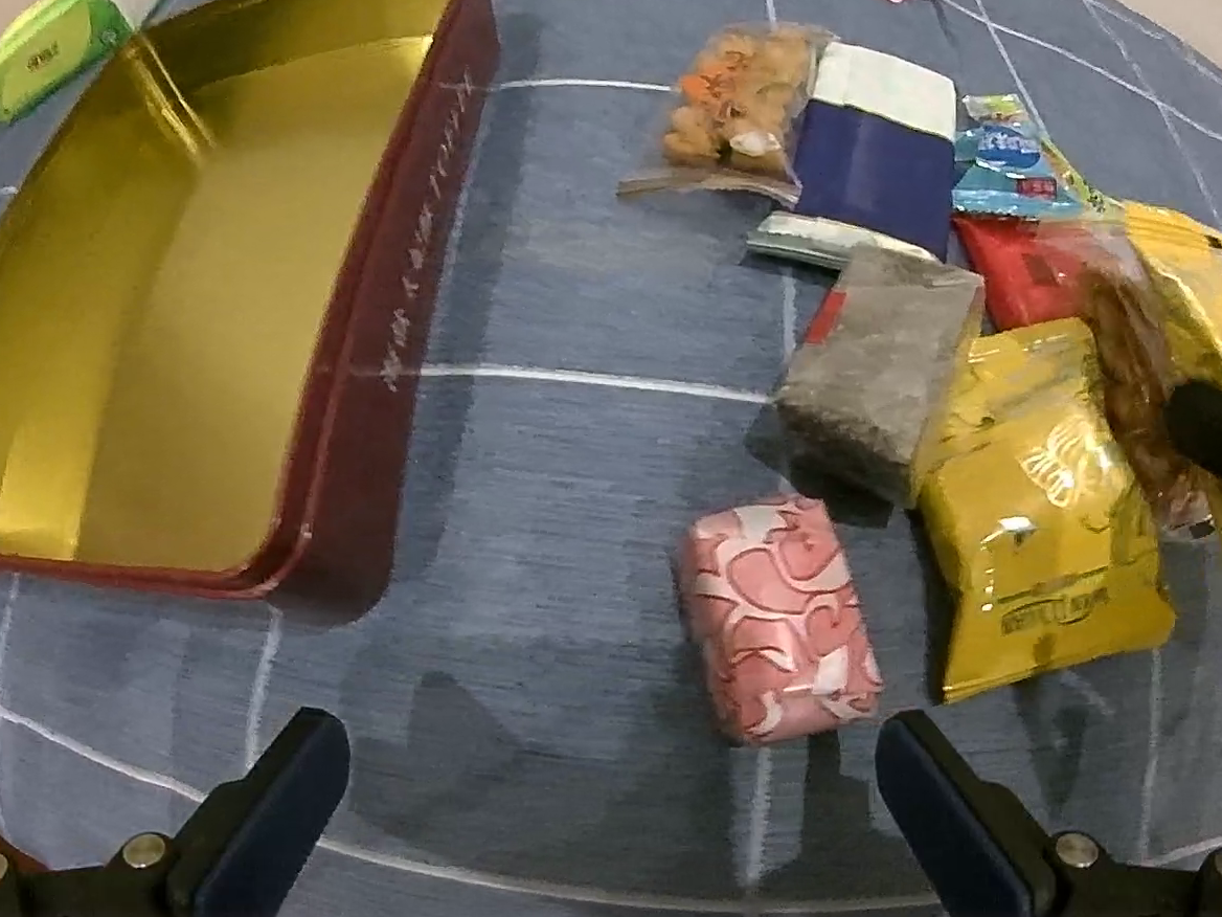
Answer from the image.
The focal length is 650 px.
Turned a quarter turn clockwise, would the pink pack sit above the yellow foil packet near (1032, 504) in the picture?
yes

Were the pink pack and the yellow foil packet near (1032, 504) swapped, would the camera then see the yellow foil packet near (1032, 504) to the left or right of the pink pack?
left

